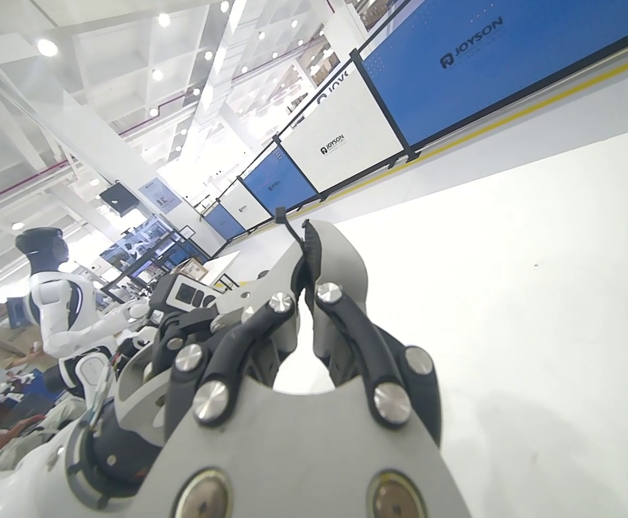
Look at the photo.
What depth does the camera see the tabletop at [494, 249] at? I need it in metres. 0.308m
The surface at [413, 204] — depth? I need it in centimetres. 51.0cm
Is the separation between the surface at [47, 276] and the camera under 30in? No
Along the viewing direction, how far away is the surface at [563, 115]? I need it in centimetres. 138.0cm
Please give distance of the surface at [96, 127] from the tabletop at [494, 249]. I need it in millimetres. 5618mm
